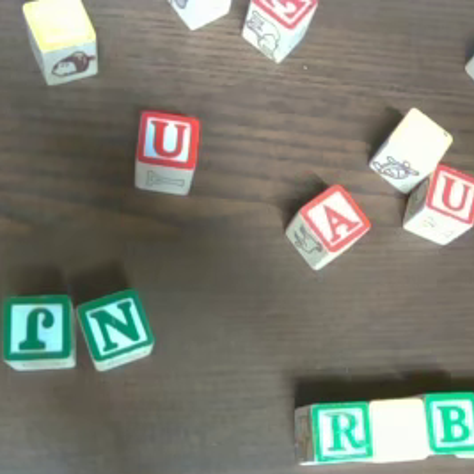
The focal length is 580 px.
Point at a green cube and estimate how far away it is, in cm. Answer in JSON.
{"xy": [38, 331], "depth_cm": 26.1}
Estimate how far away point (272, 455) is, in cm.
30.1
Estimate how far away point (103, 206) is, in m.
0.312
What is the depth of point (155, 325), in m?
0.303
